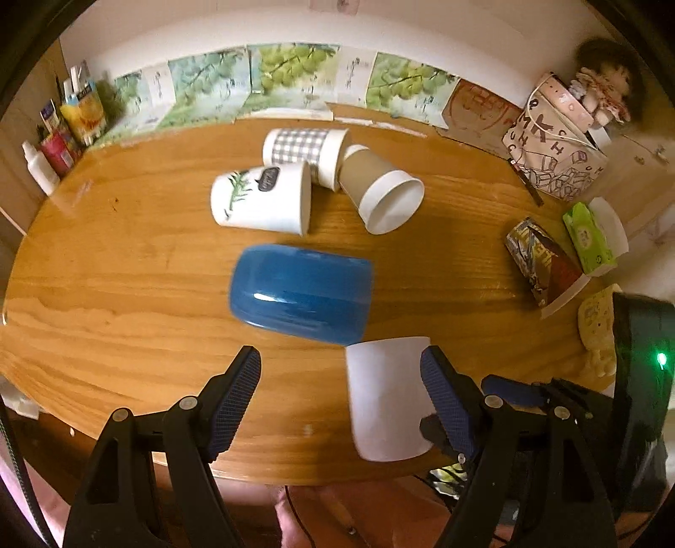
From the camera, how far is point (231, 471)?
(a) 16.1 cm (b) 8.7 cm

a

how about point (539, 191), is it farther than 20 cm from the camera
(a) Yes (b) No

a

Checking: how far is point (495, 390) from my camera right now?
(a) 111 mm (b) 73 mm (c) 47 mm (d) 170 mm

d

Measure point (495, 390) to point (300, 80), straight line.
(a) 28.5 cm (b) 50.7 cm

b

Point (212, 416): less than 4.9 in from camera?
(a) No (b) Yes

b

